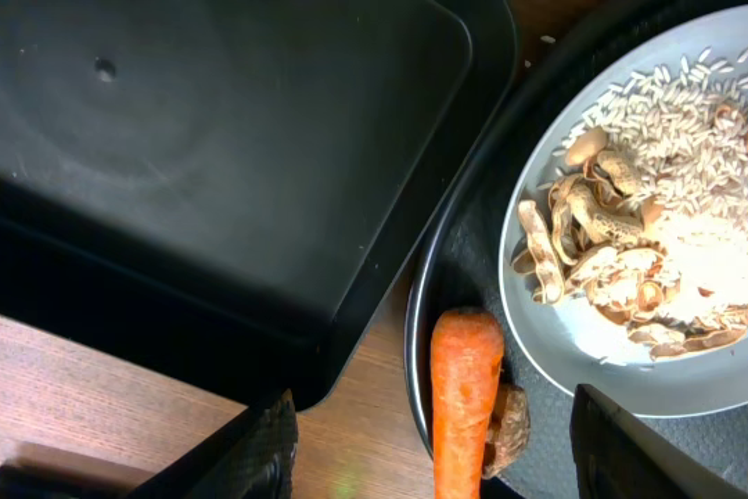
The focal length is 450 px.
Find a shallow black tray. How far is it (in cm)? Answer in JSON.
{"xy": [234, 137], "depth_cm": 18.5}
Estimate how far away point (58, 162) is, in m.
0.187
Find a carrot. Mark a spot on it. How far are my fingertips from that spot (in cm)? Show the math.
Where the fingertips would meet: at (432, 409), depth ≈ 9.5 cm
Carrot: at (468, 338), depth ≈ 19.4 cm
Forward = object depth - fingertip depth = 19.4 - 9.5 = 9.9 cm
Right of the fingertips ≈ 1.4 cm
Down from the fingertips ≈ 0.4 cm
Straight-line distance = sqrt(forward^2 + right^2 + down^2) = sqrt(9.9^2 + 1.4^2 + 0.4^2) = 10.0 cm
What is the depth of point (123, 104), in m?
0.179
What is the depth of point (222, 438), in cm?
7.0
